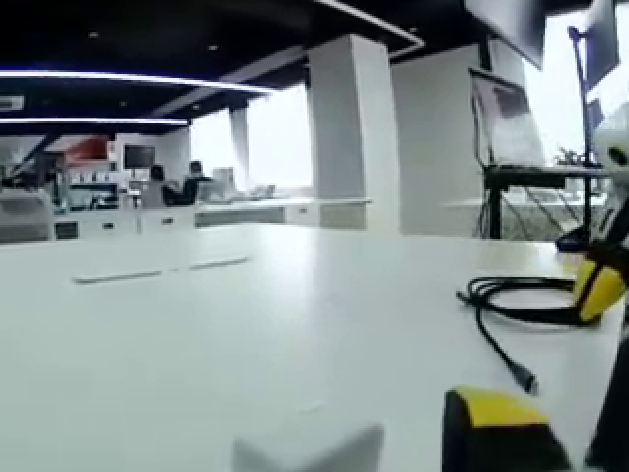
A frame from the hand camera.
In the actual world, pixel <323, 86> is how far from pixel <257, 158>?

4.9 ft

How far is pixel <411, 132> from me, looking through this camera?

18.3 ft

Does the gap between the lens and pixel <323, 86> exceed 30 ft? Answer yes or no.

no

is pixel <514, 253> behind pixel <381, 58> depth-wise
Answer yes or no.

no

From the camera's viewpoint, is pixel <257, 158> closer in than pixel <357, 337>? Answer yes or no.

no

